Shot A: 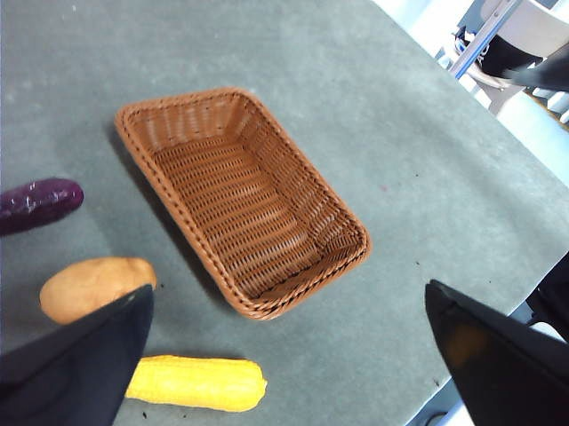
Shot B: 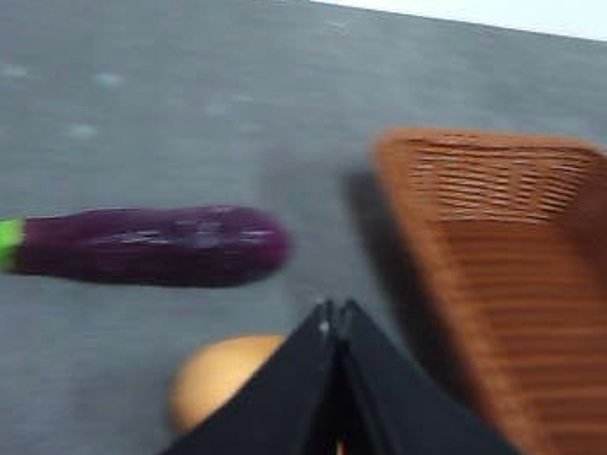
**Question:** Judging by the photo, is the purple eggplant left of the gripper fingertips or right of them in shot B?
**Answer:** left

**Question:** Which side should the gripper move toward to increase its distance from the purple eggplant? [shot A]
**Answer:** right

